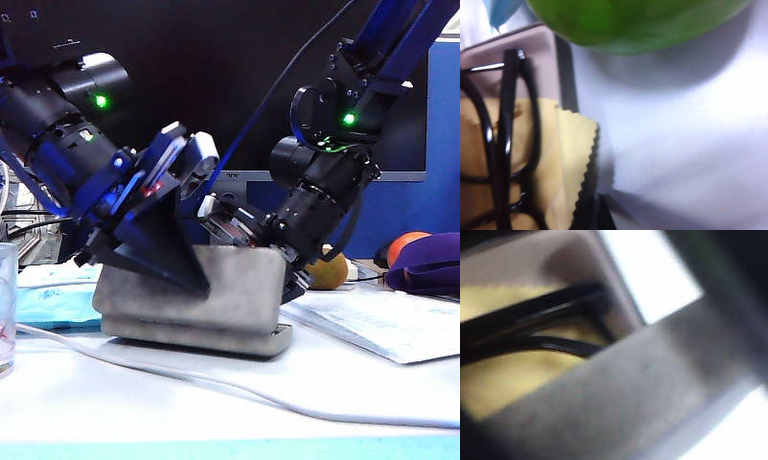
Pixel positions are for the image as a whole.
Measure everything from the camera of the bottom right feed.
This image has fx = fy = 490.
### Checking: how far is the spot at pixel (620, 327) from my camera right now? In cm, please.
17.5 cm.

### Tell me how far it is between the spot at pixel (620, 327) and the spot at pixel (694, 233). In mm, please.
106 mm.

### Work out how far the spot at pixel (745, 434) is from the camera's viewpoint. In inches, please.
7.8 in.

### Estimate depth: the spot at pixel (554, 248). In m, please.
0.166 m.

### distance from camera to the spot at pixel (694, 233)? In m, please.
0.070 m.

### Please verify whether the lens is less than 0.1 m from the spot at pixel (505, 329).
No.

